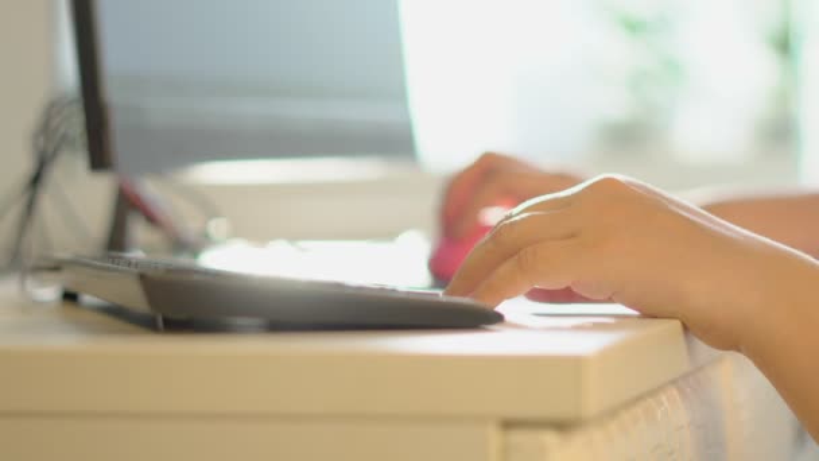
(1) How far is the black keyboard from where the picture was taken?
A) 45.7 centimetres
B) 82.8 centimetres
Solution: B)
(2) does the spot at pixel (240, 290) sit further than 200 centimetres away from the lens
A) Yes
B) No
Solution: B)
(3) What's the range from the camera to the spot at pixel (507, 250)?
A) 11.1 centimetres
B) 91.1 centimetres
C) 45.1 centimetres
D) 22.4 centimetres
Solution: B)
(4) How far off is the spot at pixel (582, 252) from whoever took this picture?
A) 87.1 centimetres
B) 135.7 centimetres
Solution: A)
